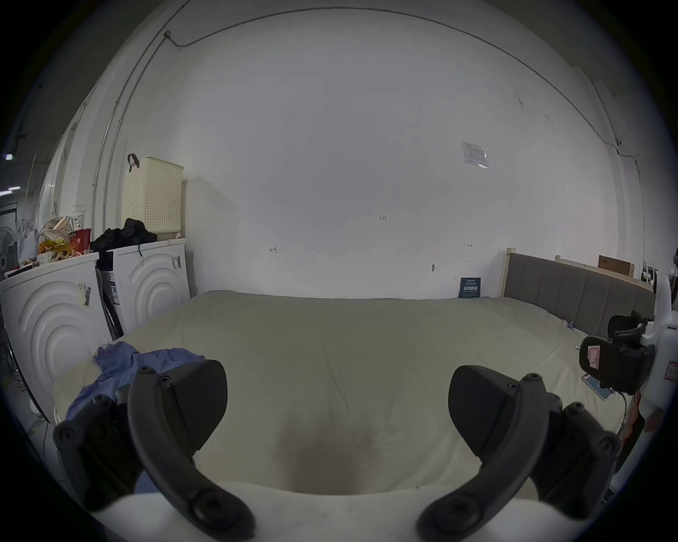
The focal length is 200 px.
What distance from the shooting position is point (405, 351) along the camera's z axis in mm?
578

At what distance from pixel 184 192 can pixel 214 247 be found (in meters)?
0.50

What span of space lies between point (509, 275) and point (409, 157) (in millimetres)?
1022

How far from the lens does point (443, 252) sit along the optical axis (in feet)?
3.72

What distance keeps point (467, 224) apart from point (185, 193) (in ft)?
6.31

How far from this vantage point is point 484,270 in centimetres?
114.5

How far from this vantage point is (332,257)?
1148 mm

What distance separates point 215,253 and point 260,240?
34.6 centimetres

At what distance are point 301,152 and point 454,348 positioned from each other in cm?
123.7

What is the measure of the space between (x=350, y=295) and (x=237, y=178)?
1.02 m

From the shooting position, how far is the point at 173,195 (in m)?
0.93

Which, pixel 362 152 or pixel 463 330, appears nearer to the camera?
pixel 463 330

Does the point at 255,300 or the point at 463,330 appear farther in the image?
the point at 255,300

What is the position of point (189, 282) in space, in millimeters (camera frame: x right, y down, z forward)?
(-1094, 80, 1194)

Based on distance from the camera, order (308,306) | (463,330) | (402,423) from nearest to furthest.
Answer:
(402,423) → (463,330) → (308,306)

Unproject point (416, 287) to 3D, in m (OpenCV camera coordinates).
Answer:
(0.475, 0.098, 1.172)

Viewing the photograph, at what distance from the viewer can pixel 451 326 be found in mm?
731

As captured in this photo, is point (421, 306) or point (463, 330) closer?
point (463, 330)

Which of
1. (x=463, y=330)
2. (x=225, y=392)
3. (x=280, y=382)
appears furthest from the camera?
(x=463, y=330)

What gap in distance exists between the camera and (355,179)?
106.6 cm

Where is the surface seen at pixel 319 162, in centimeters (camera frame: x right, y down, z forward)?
(-11.6, -63.7, 105.0)

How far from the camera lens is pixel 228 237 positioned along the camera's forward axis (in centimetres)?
113.3

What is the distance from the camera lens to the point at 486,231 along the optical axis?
1.10 meters
